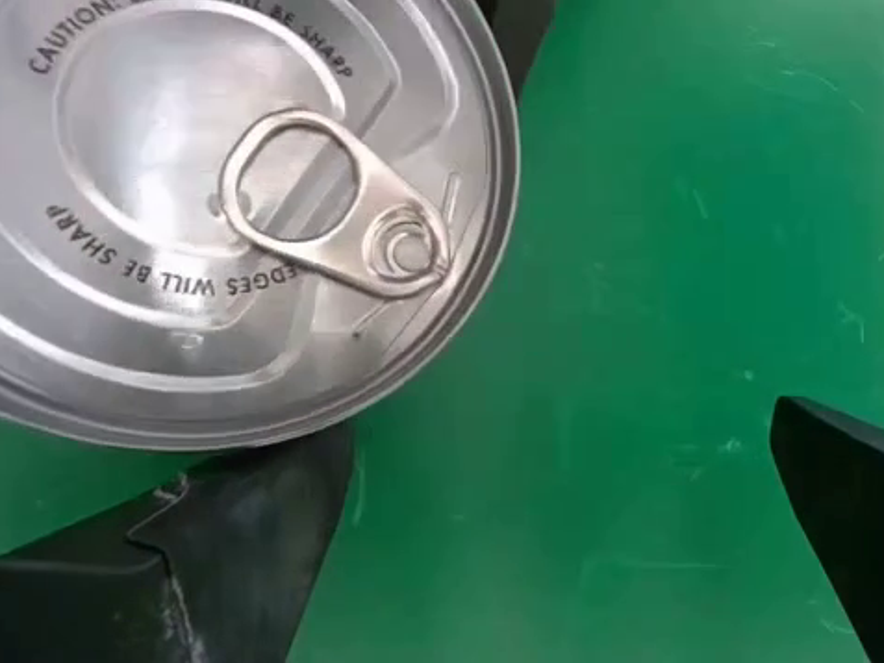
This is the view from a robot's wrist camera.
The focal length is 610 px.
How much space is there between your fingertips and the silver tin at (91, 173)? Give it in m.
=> 0.083m.
